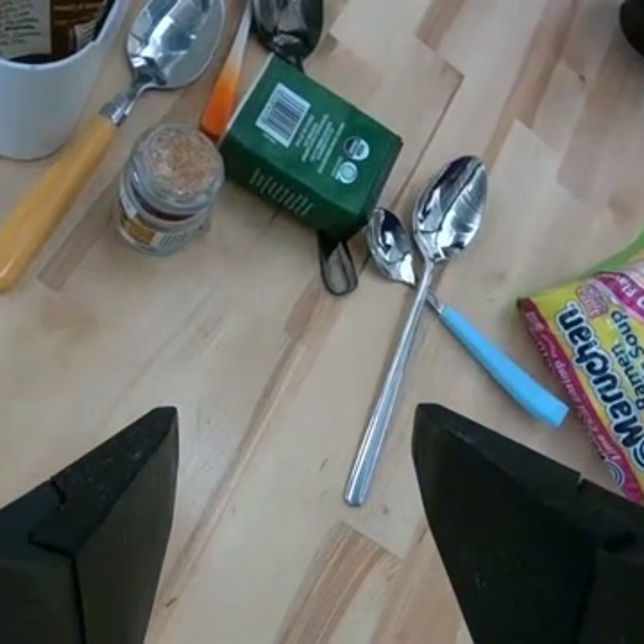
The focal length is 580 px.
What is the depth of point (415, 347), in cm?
31.3
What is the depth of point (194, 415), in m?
0.265
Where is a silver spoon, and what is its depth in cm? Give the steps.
Position in the image: (449, 204)
Endpoints: (351, 503), (465, 158)
Apparent span = sqrt((465 - 351)^2 + (503 - 158)^2) = 363 px
Real span ≈ 19.7 cm
Depth = focal length * real span / apparent span = 580 * 19.7 / 363 = 31.5 cm
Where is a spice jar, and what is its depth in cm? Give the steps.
Position in the image: (176, 169)
Endpoints: (123, 175), (211, 204)
Apparent span = sqrt((211 - 123)^2 + (204 - 175)^2) = 93 px
Real span ≈ 3.8 cm
Depth = focal length * real span / apparent span = 580 * 3.8 / 93 = 23.7 cm
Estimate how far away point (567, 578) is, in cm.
6.3
